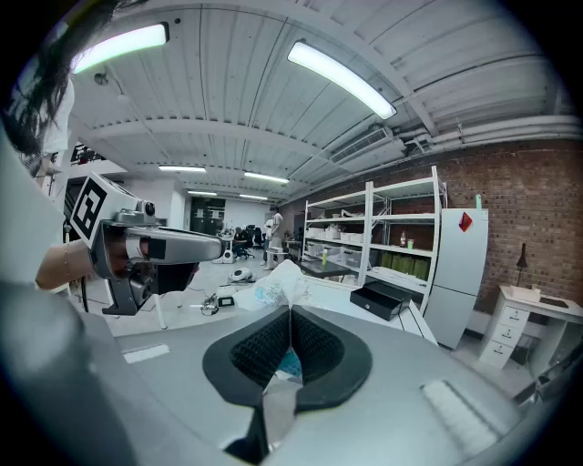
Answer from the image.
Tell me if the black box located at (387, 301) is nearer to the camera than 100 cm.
Yes.
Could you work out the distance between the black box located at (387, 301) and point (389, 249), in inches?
54 in.
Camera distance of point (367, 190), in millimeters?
1980 mm.
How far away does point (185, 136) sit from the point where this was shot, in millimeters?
2003 mm.
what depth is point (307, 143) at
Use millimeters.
2433 mm.
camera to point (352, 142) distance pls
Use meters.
2.09 m.
